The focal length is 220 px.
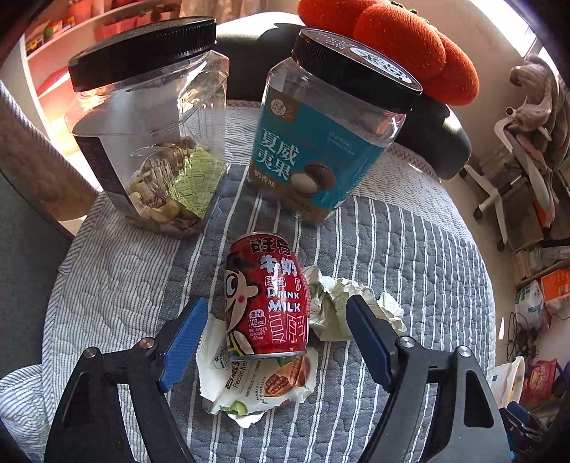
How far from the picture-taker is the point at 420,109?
0.252m

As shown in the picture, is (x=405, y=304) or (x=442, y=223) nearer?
(x=405, y=304)

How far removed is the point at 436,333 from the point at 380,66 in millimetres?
278

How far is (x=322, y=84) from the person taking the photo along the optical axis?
0.097 meters

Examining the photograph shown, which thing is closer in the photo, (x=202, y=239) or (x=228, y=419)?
(x=228, y=419)

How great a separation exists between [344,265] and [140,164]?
0.188m

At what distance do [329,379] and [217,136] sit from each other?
0.224 m

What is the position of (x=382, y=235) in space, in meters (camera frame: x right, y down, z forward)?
(0.115, -0.004, 0.223)

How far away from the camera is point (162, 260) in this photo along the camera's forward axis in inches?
6.58

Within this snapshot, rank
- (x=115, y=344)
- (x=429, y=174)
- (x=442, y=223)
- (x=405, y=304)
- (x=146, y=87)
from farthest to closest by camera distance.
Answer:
(x=429, y=174)
(x=442, y=223)
(x=405, y=304)
(x=115, y=344)
(x=146, y=87)

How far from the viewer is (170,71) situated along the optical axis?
71 mm

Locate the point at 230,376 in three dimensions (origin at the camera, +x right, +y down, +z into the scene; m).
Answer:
(-0.034, 0.099, 0.133)

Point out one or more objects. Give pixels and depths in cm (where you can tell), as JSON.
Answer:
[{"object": "red milk can", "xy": [265, 299], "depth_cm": 12.3}, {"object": "crumpled paper", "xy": [341, 306]}, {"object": "snack wrapper", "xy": [257, 384], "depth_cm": 13.5}]

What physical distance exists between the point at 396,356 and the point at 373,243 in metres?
0.169

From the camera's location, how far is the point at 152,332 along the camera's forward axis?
141 millimetres

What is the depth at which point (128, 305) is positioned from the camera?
5.67 inches

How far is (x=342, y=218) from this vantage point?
0.725 ft

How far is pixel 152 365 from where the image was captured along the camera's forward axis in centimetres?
5.9
